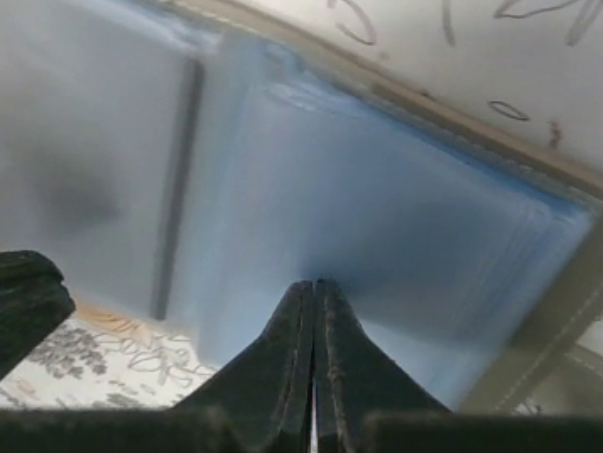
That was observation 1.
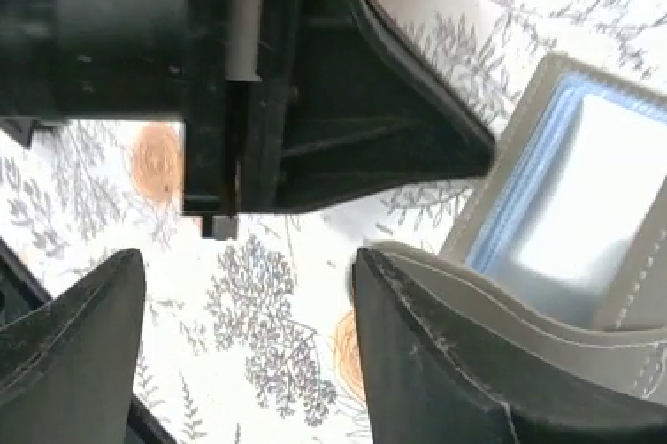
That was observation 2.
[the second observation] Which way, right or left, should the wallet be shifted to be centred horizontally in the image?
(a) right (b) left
b
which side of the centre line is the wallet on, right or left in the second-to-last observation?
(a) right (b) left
b
